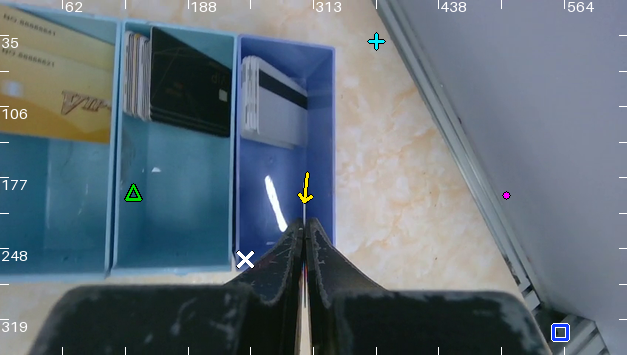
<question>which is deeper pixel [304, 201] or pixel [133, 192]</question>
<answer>pixel [304, 201]</answer>
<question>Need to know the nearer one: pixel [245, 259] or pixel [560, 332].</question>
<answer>pixel [245, 259]</answer>
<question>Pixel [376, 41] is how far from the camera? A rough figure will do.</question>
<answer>13 inches</answer>
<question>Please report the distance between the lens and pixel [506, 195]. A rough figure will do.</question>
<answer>15 inches</answer>
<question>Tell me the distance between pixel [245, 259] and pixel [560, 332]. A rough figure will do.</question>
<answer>17 inches</answer>
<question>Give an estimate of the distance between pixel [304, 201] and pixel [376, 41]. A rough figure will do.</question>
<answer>7 inches</answer>
